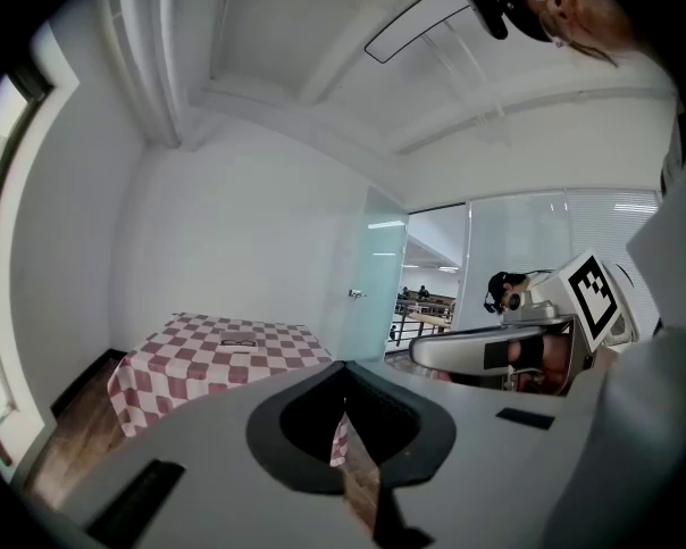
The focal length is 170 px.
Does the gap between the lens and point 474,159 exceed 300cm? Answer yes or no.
No

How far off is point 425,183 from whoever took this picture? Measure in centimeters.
About 230.8cm

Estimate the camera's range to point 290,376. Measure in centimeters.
About 8.1cm

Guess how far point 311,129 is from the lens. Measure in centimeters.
About 178.4cm

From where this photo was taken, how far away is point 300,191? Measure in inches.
About 66.5in

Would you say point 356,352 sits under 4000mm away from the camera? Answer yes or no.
Yes

